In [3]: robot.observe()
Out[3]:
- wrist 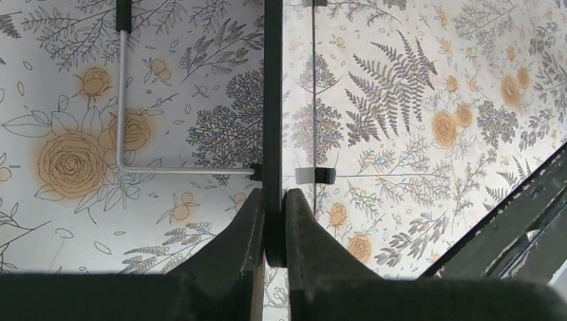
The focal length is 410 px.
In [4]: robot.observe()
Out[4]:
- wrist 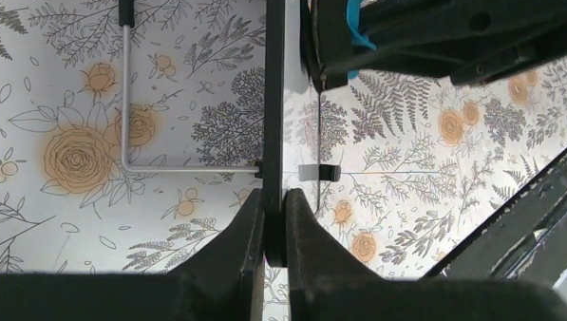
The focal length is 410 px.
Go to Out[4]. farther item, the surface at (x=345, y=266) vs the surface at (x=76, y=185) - The surface at (x=76, y=185)
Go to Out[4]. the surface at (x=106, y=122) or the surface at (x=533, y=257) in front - The surface at (x=106, y=122)
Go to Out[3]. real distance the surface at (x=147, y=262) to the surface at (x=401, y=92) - 28.9 centimetres
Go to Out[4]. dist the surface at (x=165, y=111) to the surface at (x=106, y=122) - 4.0 centimetres
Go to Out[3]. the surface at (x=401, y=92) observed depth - 41.7 centimetres
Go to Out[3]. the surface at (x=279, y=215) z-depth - 12.3 centimetres
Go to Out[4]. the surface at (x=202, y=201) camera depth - 29.9 centimetres
